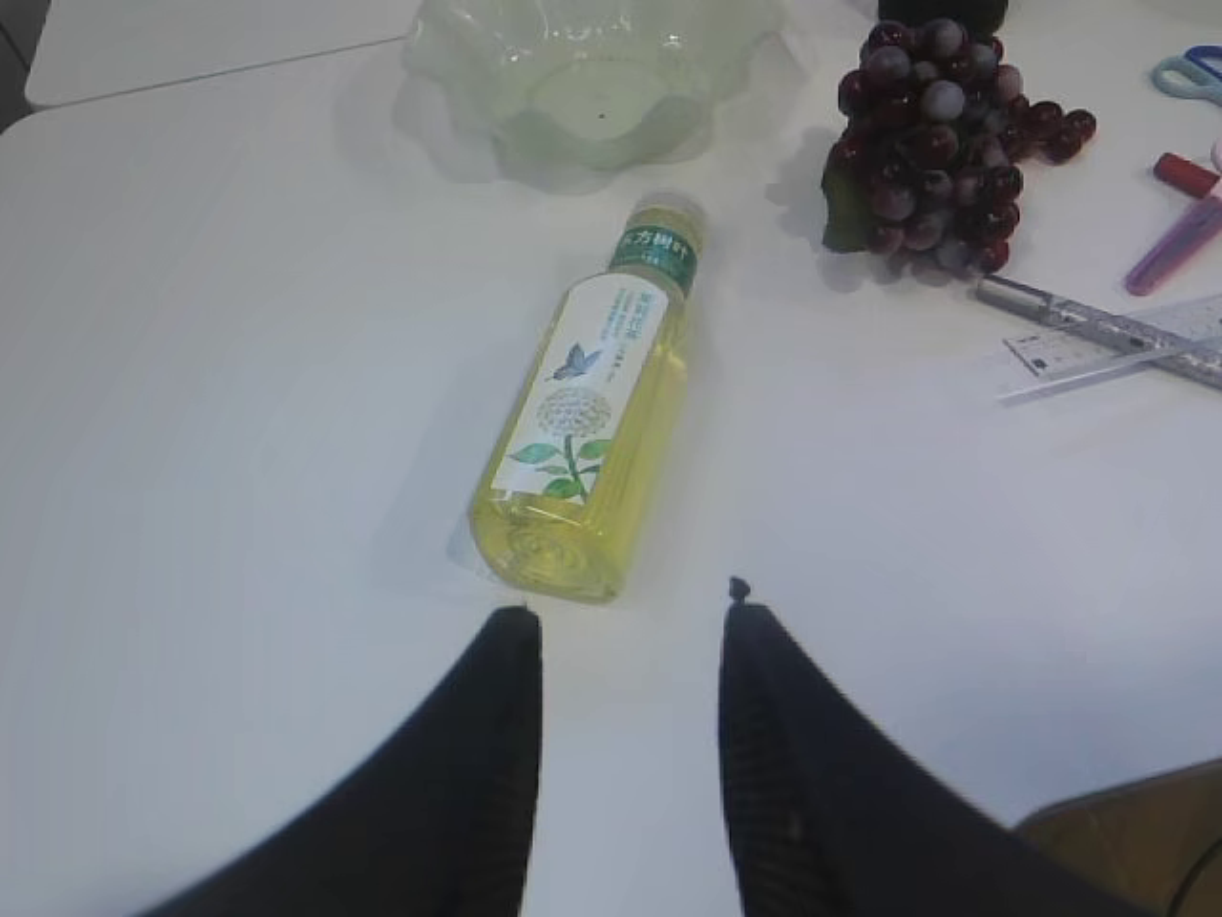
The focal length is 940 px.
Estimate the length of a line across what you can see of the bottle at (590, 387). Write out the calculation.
Actual size ≈ 6.7 cm
Endpoints: (531, 368), (677, 415)
Size in pixels = √((677 - 531)² + (415 - 368)²) = 153 px
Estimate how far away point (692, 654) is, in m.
0.365
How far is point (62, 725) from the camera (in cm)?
37.3
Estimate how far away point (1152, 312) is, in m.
0.444
